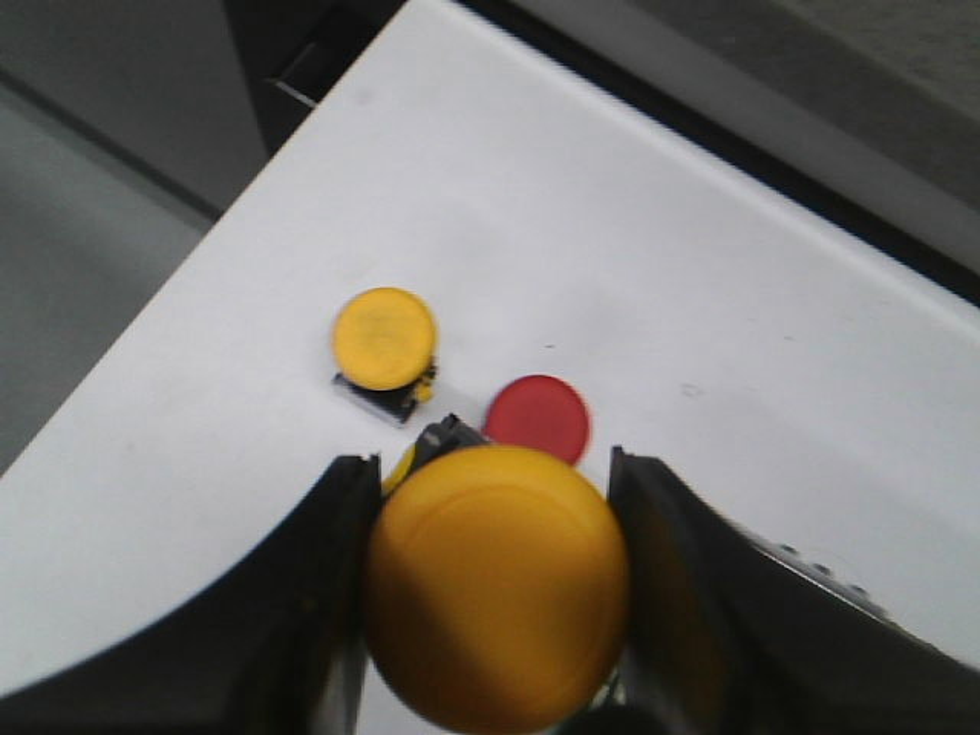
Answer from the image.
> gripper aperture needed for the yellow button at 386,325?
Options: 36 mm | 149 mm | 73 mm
36 mm
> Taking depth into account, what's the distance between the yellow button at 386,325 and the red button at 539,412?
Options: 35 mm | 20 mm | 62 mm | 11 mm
62 mm
